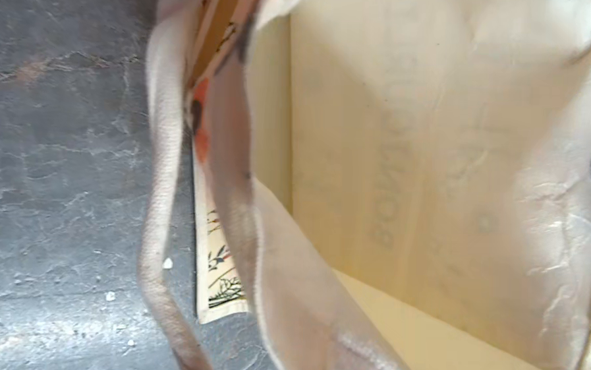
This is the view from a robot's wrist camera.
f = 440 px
[request] distance from camera to pixel (42,10)?
A. 25.7 centimeters
B. 36.2 centimeters
[reply] A.
[request] i need the depth for pixel (545,266)
A. 25.6 centimeters
B. 36.2 centimeters
C. 51.3 centimeters
[reply] A.
[request] Along the viewing direction, how far away is pixel (76,130)?
A. 4.2 centimeters
B. 8.0 centimeters
C. 15.1 centimeters
D. 28.5 centimeters
[reply] D.
[request] How far does pixel (76,130) sit from pixel (510,181)?
A. 41.6 centimeters
B. 27.0 centimeters
C. 64.2 centimeters
[reply] B.
[request] How far does the camera sit from pixel (412,189)?
A. 29.9 centimeters
B. 16.8 centimeters
C. 53.4 centimeters
[reply] A.
[request] Pixel (545,266) is how far from pixel (42,10)?
A. 21.9 centimeters
B. 32.3 centimeters
[reply] B.
[request] How far away from the viewer does pixel (520,303) sit?
A. 41.9 centimeters
B. 26.5 centimeters
[reply] B.
